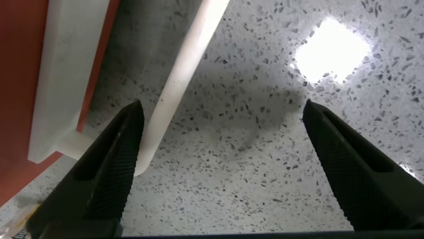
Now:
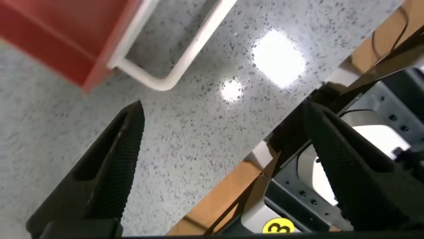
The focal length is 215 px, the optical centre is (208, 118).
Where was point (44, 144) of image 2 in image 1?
out of view
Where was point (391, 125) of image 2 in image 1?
out of view
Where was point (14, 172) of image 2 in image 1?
out of view
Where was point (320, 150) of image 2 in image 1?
on the gripper
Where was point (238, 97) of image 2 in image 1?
hidden
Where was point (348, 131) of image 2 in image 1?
on the gripper
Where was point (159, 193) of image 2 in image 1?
out of view
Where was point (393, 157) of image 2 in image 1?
out of view
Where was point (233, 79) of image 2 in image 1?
hidden
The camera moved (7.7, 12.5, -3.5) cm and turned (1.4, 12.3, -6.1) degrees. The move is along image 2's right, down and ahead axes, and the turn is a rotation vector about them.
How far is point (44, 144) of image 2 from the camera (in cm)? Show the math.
In image 1: out of view, so can't triangulate
Depth by eye ≈ 23.8 cm
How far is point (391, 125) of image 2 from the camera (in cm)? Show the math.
In image 1: out of view, so can't triangulate
Depth by eye ≈ 30.1 cm
